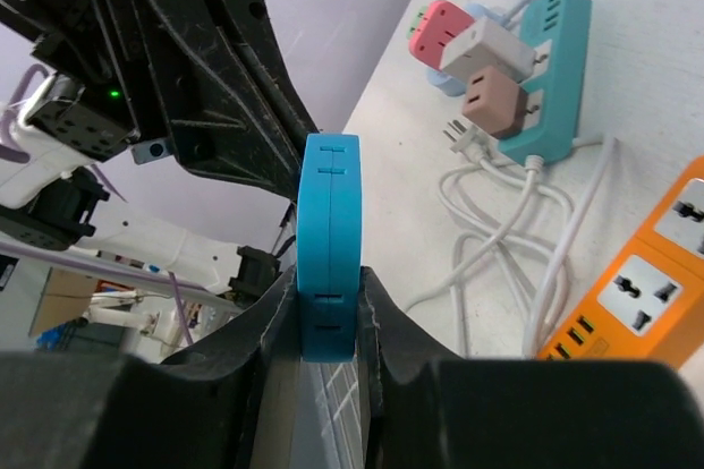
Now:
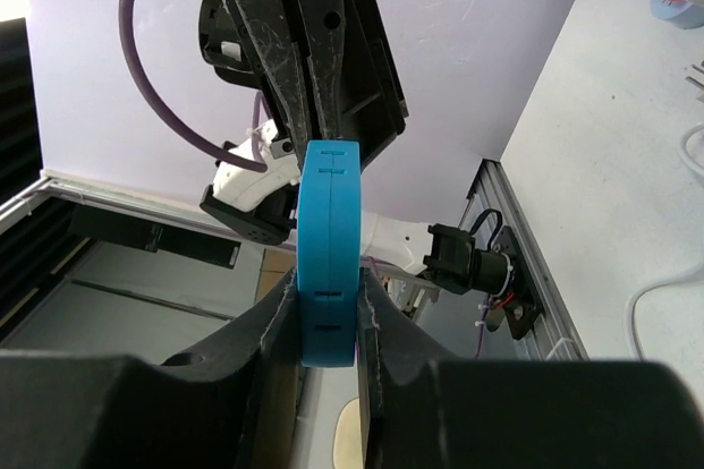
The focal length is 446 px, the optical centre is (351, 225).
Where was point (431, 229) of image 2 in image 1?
[240, 251]
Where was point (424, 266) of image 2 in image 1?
[228, 288]
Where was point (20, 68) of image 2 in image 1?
out of view
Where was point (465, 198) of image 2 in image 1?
[278, 226]
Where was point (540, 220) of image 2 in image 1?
hidden
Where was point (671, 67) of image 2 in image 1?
[439, 124]
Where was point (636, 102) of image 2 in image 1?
[415, 149]
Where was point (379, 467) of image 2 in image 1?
on the gripper
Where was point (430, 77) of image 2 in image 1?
hidden
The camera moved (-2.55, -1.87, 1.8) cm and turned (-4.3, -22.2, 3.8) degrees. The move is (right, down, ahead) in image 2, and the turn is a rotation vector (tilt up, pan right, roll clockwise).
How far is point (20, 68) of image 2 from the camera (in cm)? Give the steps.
In image 1: out of view, so can't triangulate
Depth ≈ 299.1 cm
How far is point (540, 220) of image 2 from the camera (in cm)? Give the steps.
In image 1: hidden, so can't triangulate
Depth ≈ 63.0 cm
